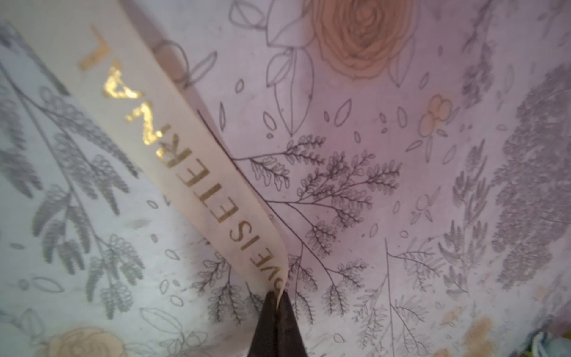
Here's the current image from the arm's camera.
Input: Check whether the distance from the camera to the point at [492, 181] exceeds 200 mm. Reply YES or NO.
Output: NO
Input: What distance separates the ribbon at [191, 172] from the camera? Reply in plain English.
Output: 68 mm or so.
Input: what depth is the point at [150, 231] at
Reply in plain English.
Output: 72 mm from the camera.
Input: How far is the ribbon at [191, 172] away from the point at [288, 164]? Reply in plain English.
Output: My estimate is 35 mm.
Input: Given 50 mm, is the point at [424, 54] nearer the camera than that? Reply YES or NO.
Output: NO
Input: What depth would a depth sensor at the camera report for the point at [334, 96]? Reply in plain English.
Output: Around 73 mm.
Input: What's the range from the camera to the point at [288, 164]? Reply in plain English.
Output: It's 77 mm away.
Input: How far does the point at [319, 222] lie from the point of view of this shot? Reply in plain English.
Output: It's 89 mm away.
